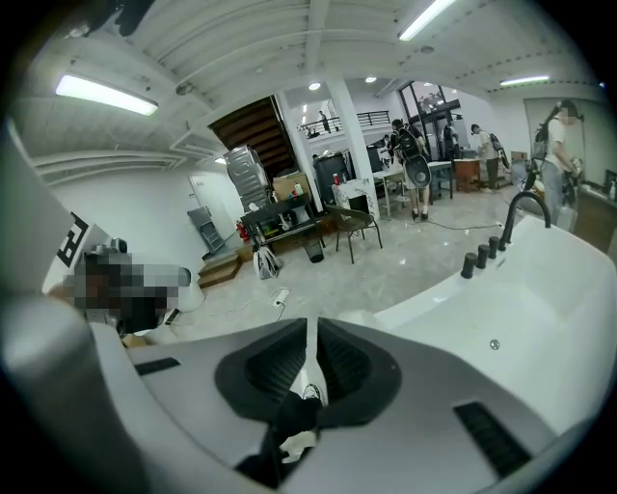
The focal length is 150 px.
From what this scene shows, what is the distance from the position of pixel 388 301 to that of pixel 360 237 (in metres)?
1.206

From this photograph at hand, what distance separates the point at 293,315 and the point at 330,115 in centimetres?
944.3

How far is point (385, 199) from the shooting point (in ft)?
8.370

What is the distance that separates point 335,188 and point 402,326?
202.0 centimetres

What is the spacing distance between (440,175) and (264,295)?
3871 millimetres

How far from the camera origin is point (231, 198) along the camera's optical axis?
15.706 feet

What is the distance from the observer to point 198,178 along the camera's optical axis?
314.7cm

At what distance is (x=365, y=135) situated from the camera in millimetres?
6427

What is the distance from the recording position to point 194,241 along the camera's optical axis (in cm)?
266.5

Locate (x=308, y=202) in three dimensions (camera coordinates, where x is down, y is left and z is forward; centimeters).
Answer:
(-61.7, 4.9, 189.2)

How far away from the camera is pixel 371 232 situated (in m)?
2.131

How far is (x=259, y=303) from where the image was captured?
4.942ft

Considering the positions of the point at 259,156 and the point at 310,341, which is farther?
the point at 259,156

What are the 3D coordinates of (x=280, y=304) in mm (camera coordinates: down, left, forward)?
(555, 322, 1371)

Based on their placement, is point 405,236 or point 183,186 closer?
point 405,236

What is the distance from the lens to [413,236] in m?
1.653
